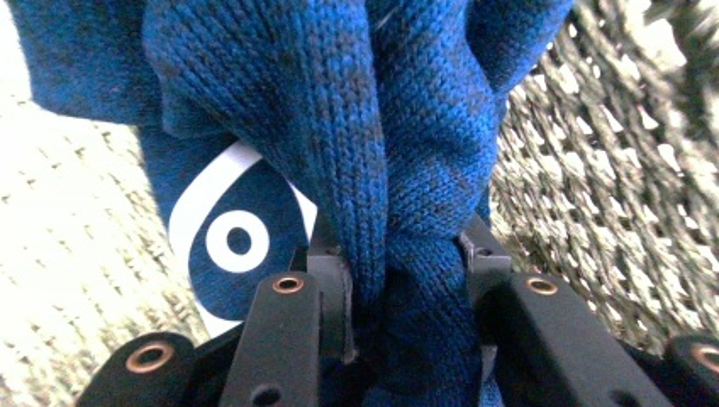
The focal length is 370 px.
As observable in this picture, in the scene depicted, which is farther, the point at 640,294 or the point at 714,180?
the point at 640,294

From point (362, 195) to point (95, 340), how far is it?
142 mm

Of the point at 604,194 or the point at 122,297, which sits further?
the point at 122,297

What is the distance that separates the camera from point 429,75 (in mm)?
61

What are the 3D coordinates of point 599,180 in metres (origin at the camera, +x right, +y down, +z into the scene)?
(0.070, -0.007, 0.107)

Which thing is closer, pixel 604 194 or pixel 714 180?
pixel 714 180

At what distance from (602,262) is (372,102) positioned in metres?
0.116

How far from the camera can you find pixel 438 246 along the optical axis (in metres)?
0.075

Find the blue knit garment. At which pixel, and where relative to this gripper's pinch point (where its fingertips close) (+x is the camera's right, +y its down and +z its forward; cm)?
(373, 144), offset (-0.7, -1.7, -5.1)

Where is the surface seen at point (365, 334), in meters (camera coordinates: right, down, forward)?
(0.001, 0.030, 0.084)

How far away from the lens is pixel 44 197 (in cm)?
14.0

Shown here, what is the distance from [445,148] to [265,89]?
0.112 feet

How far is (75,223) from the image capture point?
142 mm

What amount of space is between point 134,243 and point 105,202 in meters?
0.019

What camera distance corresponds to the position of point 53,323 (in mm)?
141

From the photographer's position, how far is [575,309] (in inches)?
2.50

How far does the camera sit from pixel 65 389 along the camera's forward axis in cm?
14.3

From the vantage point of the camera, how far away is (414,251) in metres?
0.074
